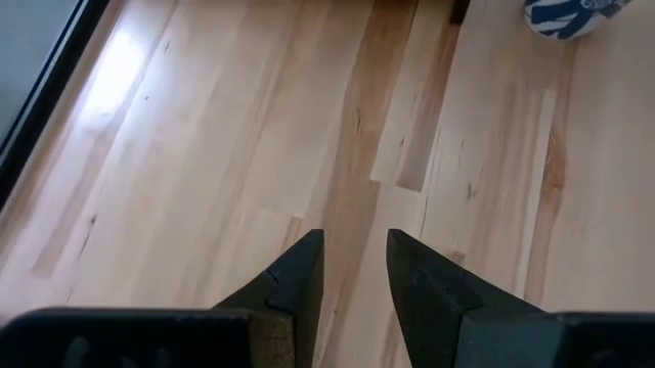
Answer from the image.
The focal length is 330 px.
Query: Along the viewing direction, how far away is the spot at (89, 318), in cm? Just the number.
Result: 3.5
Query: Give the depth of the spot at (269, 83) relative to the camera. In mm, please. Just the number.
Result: 326
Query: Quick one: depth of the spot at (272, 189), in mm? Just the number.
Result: 295
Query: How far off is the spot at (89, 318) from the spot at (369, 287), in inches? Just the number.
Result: 9.5
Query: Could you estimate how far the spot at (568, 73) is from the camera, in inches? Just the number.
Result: 10.9
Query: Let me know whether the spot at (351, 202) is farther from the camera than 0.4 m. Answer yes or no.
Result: No
